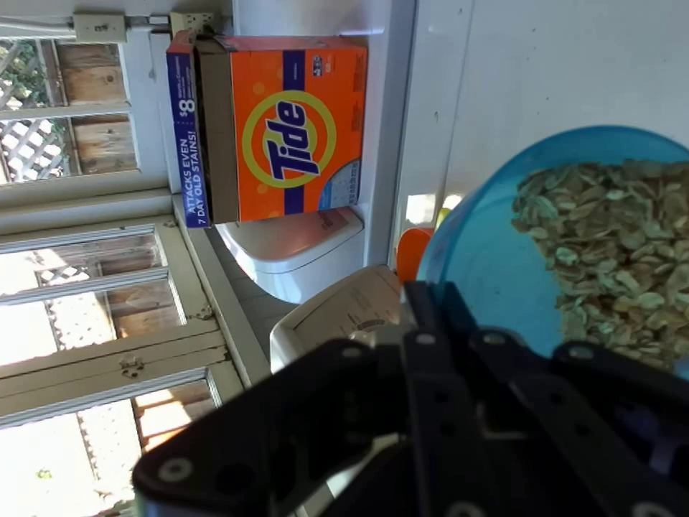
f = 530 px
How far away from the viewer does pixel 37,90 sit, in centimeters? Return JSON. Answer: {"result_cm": 249.0}
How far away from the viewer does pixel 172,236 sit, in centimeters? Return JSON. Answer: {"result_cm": 137.6}
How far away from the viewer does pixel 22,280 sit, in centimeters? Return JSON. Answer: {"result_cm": 124.9}
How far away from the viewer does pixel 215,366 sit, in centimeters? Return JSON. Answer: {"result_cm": 100.8}
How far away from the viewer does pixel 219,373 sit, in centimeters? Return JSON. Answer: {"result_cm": 99.6}
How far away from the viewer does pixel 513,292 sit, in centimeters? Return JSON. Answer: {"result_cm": 19.1}
